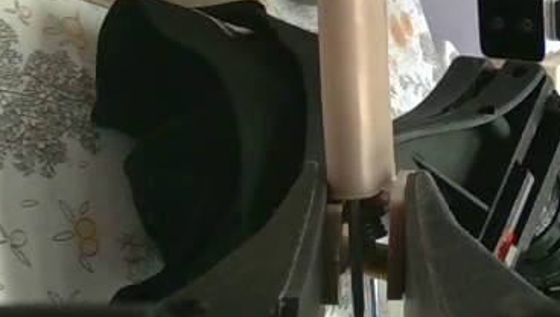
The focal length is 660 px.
How far does the camera sit from point (346, 63)? Report lengths in inches. Round it. Say it as you would aloud.
five inches
What distance is point (507, 40) from the camera at? Report lengths in inches. Round it. Say it as you would aloud.
thirteen inches
Determine the additional camera distance of point (452, 14) over point (61, 247). Report lengths in inches. Round it. Say it as you would aloud.
twenty-one inches
How far from the camera would you say point (22, 99) is? Report lengths in inches. Round it. Say it as you would aloud.
eleven inches
What's the camera's distance to point (186, 174)? Report lengths in inches. Round it. Say it as you would aloud.
eleven inches
Distance from camera to point (43, 28): does it exceed 20 inches?
no
Using depth, how far is point (346, 63) from point (186, 174)? Report lengths in inches. Round it. Say it as you would aloud.
six inches
